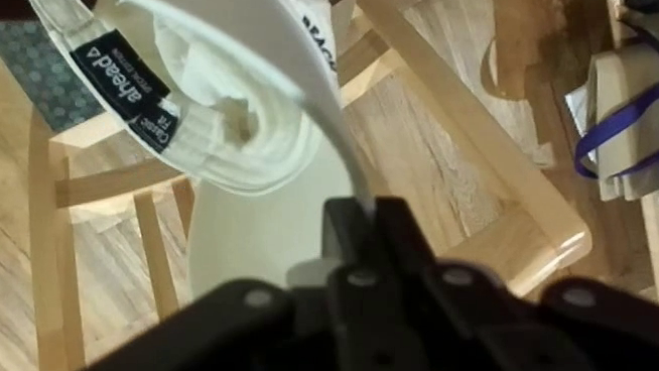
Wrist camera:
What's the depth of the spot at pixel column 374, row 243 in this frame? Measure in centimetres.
Its depth is about 15.0cm.
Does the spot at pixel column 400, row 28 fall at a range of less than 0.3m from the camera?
no
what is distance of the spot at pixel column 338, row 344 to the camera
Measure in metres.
0.105m or so.
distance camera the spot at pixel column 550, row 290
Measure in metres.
About 0.132m from the camera.
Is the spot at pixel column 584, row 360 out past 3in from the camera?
yes
